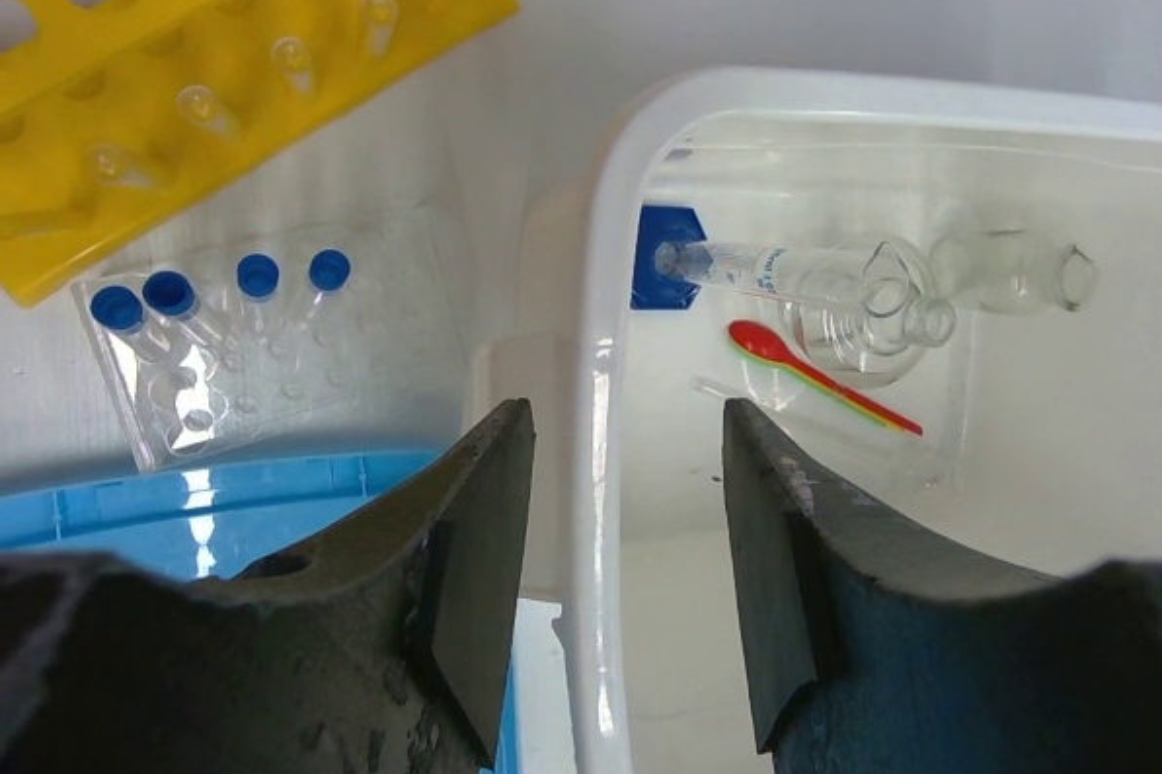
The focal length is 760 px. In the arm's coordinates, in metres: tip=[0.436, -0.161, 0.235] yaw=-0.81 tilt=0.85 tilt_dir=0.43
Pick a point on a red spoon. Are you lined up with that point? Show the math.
Red spoon: at (755, 338)
Where the gripper would land if lowered vertically: (549, 371)
Gap right in the image ≈ 0.153 m
Gap up in the image ≈ -0.015 m (as if seen from straight overhead; perspective puts the point's pixel above the landing spot)
Image right, in the arm's axes = (cos(yaw), sin(yaw)) = (cos(-0.81), sin(-0.81)) = (0.689, -0.724)
Image up, in the arm's axes = (-sin(yaw), cos(yaw)) = (0.724, 0.689)
Move = gap right * image right + gap up * image up = 0.153 * (0.689, -0.724) + (-0.015) * (0.724, 0.689) = (0.095, -0.121) m
Goal = tip + move = (0.436, -0.161) + (0.095, -0.121) = (0.531, -0.282) m
Distance to move = sqrt(0.095^2 + (-0.121)^2) = 0.154 m
Lined up (within 0.02 m)? 0.154 >= 0.02, so no
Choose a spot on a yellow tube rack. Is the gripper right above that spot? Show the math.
Yellow tube rack: at (149, 94)
Where the gripper would land if lowered vertically: (549, 371)
Gap right in the image ≈ -0.119 m
Gap up in the image ≈ 0.093 m
Image right, in the arm's axes = (cos(yaw), sin(yaw)) = (cos(-0.81), sin(-0.81)) = (0.689, -0.724)
Image up, in the arm's axes = (-sin(yaw), cos(yaw)) = (0.724, 0.689)
Move = gap right * image right + gap up * image up = -0.119 * (0.689, -0.724) + 0.093 * (0.724, 0.689) = (-0.015, 0.150) m
Goal = tip + move = (0.436, -0.161) + (-0.015, 0.150) = (0.421, -0.011) m
Distance to move = sqrt((-0.015)^2 + 0.150^2) = 0.151 m
Lined up (within 0.02 m)? 0.151 >= 0.02, so no
